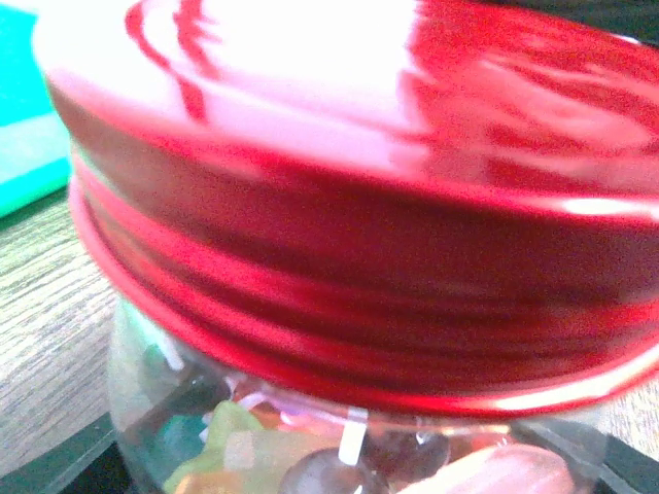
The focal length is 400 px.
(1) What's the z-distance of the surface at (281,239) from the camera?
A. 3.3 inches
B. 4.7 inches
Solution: B. 4.7 inches
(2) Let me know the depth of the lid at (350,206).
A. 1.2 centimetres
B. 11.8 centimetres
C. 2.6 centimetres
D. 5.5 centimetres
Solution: B. 11.8 centimetres
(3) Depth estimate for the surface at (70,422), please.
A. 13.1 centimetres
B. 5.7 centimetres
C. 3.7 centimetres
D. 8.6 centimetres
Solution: A. 13.1 centimetres
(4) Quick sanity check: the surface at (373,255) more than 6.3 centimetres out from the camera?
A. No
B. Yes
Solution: B. Yes
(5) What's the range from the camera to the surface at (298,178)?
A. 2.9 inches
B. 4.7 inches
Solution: B. 4.7 inches
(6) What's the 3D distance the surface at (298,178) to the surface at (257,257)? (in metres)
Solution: 0.026 metres
